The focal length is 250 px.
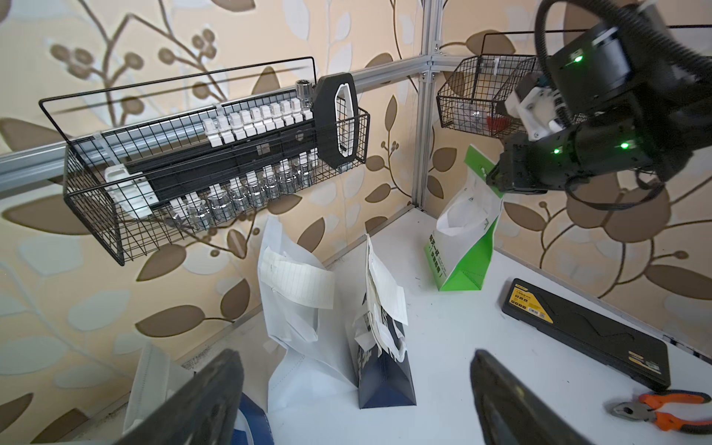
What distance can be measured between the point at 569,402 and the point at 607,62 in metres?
0.48

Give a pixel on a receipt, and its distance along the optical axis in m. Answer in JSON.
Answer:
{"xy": [297, 281], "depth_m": 0.426}

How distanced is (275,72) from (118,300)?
0.46 meters

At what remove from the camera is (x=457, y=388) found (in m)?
0.44

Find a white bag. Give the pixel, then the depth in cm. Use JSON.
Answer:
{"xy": [300, 331], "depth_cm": 35.7}

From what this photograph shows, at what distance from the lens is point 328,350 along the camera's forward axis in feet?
1.28

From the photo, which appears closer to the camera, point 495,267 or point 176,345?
point 176,345

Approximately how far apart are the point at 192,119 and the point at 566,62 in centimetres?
46.4

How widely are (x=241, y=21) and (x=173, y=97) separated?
0.15 meters

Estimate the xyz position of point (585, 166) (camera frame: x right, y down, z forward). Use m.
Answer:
(0.248, -0.055, 0.266)

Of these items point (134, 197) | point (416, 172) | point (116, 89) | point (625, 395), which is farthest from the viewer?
point (416, 172)

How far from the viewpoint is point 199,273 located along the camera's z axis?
1.646 ft

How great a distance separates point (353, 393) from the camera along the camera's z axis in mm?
450

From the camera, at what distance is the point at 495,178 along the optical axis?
1.212ft

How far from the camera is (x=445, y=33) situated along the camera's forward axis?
2.028 feet

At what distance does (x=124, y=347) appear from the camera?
0.46 meters

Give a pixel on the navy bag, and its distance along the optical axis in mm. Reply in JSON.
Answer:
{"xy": [385, 381], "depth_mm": 397}

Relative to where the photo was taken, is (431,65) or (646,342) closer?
(646,342)

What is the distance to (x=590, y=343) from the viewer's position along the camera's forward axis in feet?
1.50

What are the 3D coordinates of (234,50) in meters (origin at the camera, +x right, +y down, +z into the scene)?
(-0.192, -0.255, 0.396)
